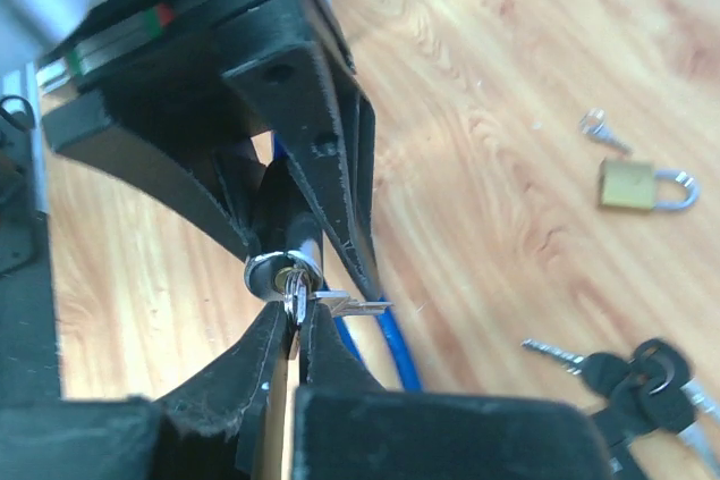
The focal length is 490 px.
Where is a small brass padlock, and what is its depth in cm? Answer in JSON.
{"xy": [629, 176], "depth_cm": 33.0}
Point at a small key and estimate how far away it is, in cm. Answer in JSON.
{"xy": [342, 303], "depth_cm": 16.6}
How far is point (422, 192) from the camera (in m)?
0.372
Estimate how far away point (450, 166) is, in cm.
37.8
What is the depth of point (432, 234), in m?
0.354
